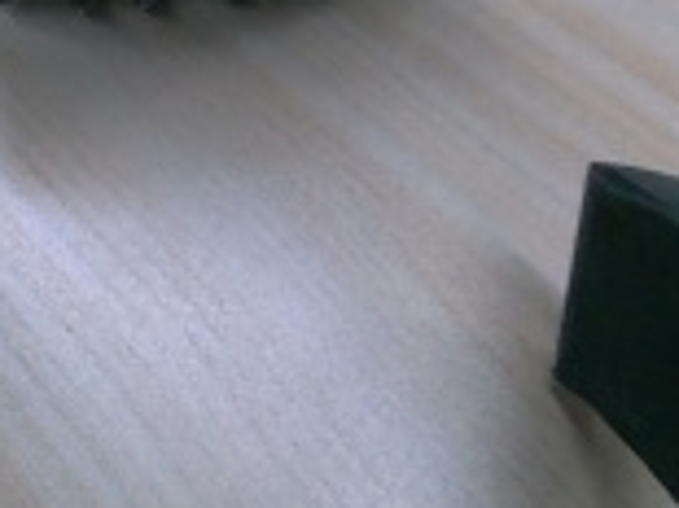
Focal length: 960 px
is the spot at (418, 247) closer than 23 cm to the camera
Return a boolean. true
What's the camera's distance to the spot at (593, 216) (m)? About 0.092 m from the camera.
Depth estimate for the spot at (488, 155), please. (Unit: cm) About 12.1 cm.
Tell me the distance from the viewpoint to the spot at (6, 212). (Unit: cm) Depth: 10.5 cm.
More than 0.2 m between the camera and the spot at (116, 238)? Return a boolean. false
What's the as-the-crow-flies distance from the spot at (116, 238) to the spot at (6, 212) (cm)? Approximately 1.3 cm.
